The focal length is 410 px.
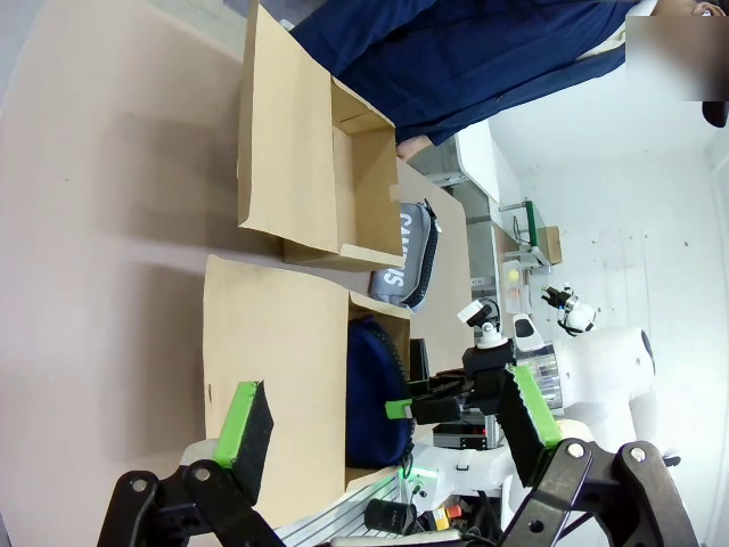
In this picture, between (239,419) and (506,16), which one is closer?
(239,419)

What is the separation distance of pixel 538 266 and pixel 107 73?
9.238 ft

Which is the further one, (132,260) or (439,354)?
(439,354)

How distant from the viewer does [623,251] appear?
2915mm

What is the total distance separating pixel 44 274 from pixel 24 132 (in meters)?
0.121

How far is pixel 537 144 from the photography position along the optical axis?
297.7 centimetres

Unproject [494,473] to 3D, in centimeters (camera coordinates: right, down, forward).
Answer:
(33.4, 49.6, 94.3)

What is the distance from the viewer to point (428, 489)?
39.63 inches

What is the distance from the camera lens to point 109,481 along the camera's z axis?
0.284 metres

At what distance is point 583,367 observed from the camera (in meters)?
0.438

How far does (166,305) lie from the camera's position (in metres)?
0.367

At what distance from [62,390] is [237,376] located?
154mm

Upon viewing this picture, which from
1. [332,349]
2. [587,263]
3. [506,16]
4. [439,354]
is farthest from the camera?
[587,263]

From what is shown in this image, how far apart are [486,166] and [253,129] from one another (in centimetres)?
150.5

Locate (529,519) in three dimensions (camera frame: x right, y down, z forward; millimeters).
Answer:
(33, 49, 70)

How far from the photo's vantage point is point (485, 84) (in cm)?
72.8

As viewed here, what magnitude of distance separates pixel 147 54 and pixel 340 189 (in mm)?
366

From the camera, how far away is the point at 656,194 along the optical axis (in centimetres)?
278.4

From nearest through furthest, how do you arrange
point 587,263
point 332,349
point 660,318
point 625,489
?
point 625,489 < point 332,349 < point 660,318 < point 587,263

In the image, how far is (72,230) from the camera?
28.6cm

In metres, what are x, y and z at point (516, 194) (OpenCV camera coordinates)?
(0.890, -0.498, 2.273)

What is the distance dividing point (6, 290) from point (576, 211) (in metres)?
3.631

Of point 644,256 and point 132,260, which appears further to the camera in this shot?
point 644,256
